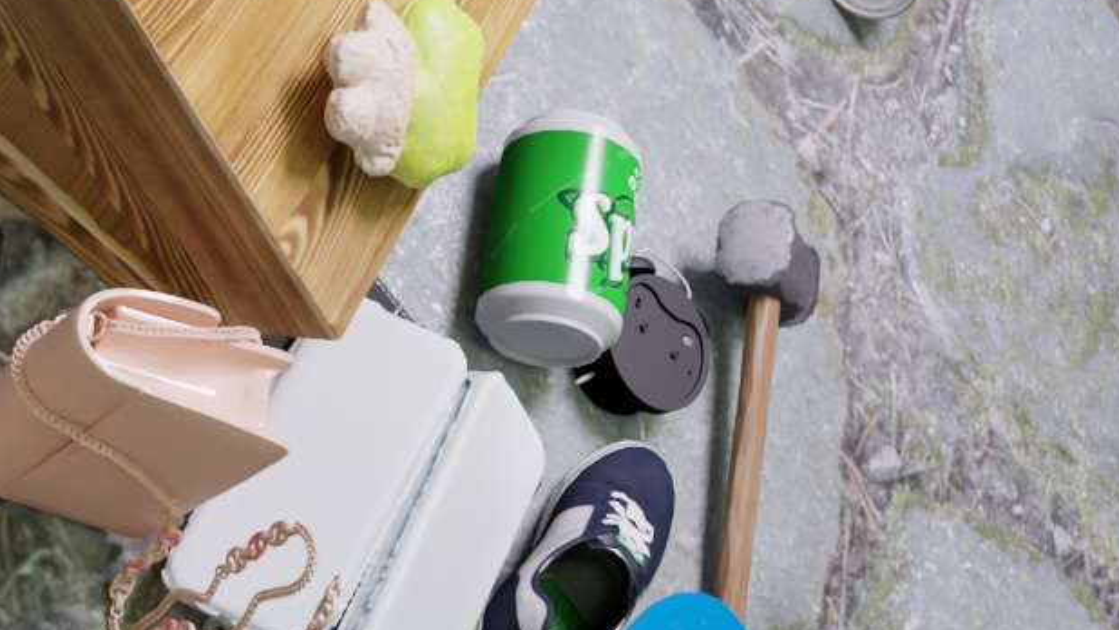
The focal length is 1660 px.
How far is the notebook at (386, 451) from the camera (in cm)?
93.9
